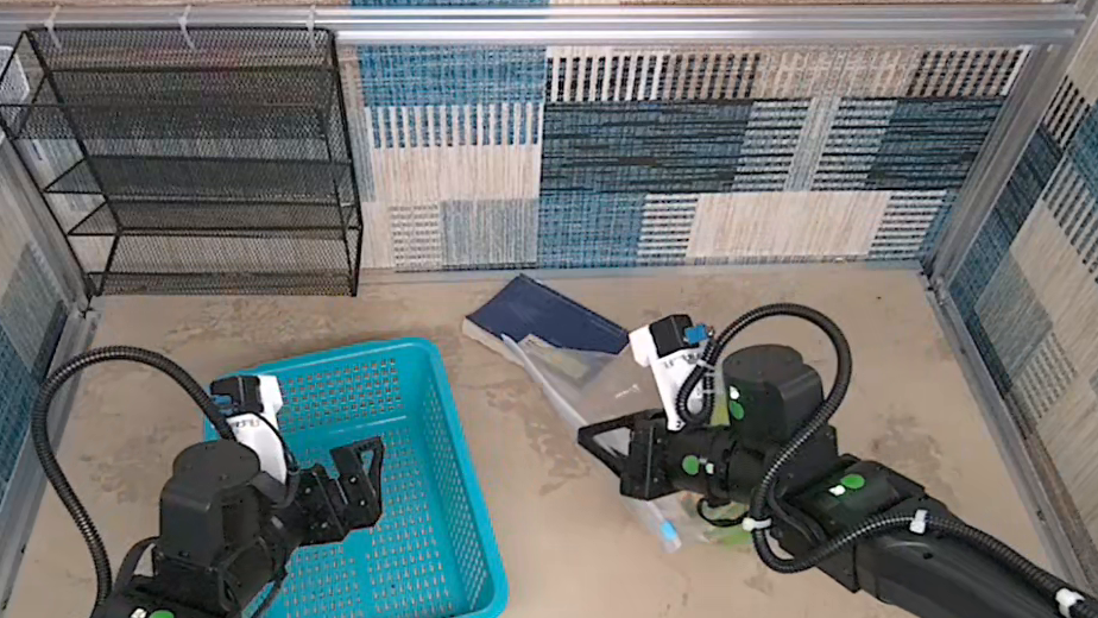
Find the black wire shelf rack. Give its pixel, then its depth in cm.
(172, 162), 112.0 cm
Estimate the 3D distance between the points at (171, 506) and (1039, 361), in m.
0.99
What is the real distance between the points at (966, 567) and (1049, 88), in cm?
73.7
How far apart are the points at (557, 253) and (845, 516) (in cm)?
71.3
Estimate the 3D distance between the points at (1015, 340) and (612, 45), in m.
0.62
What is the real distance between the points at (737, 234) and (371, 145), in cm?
51.0
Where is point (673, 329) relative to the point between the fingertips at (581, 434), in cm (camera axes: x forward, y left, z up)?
-8.0, -6.5, 9.1
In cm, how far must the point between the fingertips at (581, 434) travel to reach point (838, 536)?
26.3
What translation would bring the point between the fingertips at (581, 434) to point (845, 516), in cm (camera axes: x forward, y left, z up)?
-21.7, -14.9, -3.7
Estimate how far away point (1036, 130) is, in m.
1.06
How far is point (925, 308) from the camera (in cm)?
119.3
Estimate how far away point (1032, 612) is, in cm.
50.0
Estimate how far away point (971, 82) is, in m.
1.05
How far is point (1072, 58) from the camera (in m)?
0.98
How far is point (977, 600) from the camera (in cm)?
52.4
